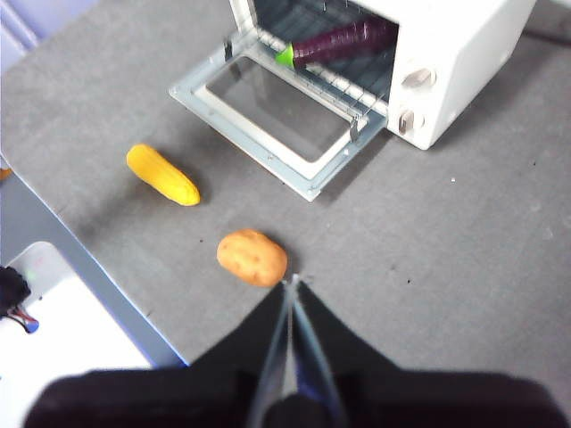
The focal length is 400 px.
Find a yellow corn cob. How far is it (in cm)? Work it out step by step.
Location: (162, 174)
Edges: (154, 188), (173, 165)
Apparent span = √((173 − 154)² + (188 − 165)²) = 30 px
Physical span ≈ 4.2 cm
Depth = focal length × physical span ÷ apparent span = 400 × 4.2 ÷ 30 = 56.0 cm
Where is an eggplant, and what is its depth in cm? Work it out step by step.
Location: (338, 42)
Edges: (332, 30), (342, 58)
Apparent span = √((342 − 332)² + (58 − 30)²) = 30 px
Physical span ≈ 3.8 cm
Depth = focal length × physical span ÷ apparent span = 400 × 3.8 ÷ 30 = 50.7 cm
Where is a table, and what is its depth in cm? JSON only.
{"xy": [464, 224], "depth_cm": 52.3}
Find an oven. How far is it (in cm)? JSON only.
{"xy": [464, 53], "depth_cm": 40.5}
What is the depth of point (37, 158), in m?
0.644
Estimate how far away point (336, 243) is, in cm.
53.2
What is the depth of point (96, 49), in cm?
73.2
